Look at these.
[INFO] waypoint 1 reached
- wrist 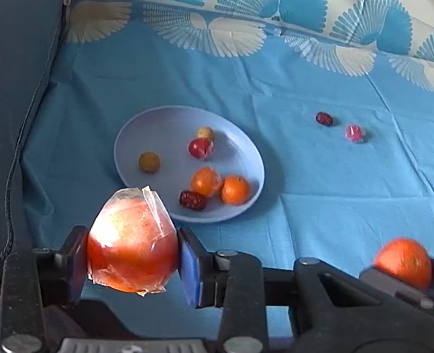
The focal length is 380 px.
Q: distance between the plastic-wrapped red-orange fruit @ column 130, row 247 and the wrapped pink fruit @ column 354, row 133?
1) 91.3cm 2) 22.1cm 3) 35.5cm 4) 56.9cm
4) 56.9cm
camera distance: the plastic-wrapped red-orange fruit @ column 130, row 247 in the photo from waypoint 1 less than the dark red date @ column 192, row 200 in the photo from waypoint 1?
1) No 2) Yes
2) Yes
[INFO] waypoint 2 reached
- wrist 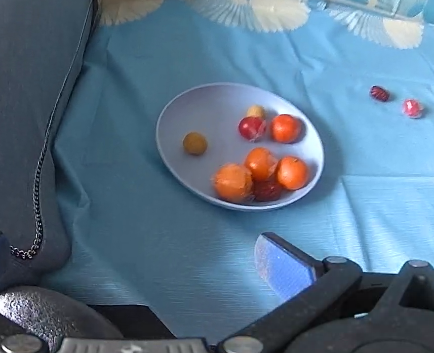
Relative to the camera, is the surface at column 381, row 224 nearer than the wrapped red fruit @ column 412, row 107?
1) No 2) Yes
2) Yes
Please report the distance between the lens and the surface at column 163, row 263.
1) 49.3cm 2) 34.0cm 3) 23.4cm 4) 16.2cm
2) 34.0cm
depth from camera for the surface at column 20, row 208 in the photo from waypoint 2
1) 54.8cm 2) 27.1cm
2) 27.1cm
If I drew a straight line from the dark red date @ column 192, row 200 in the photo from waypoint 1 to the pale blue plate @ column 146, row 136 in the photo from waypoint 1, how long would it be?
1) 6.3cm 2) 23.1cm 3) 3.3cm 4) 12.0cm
4) 12.0cm
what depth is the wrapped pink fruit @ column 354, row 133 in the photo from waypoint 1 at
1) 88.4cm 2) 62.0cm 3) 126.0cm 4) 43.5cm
2) 62.0cm
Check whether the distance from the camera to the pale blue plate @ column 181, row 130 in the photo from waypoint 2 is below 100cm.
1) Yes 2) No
1) Yes
